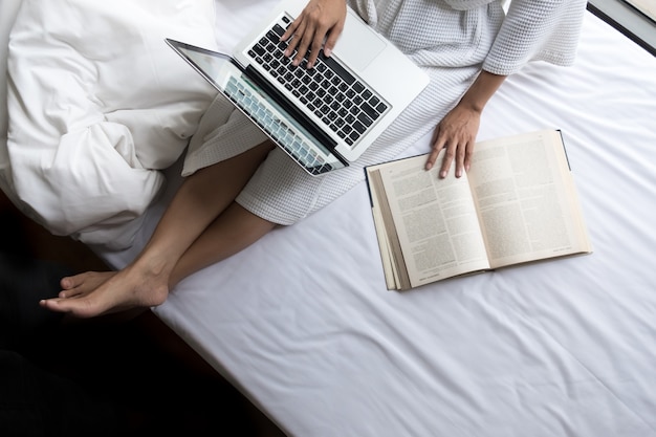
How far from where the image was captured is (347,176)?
104cm

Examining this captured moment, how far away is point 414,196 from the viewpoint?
3.43ft

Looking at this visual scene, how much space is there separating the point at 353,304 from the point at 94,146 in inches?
20.2

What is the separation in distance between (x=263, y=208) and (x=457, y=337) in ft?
1.34

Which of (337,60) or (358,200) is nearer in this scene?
(337,60)

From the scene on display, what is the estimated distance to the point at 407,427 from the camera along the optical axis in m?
0.98

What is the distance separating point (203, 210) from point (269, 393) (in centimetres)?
34

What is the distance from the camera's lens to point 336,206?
1056 mm

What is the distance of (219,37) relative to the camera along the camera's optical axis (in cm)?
113

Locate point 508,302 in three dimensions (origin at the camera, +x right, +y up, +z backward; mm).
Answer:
(321, -149, -1015)

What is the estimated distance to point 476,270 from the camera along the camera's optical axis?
1.01 m

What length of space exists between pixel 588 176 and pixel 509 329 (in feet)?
1.05

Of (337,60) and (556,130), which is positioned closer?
(337,60)

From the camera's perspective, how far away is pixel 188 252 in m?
1.01

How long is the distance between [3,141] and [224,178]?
0.38 metres

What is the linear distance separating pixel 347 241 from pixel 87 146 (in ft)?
1.54

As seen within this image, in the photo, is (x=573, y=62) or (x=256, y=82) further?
(x=573, y=62)

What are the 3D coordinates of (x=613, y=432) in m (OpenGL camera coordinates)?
(0.49, -0.36, -0.97)

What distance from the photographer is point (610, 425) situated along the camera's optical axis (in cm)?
97

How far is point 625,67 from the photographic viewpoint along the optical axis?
1104 millimetres

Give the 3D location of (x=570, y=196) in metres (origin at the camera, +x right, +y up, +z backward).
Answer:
(0.44, 0.04, -1.03)
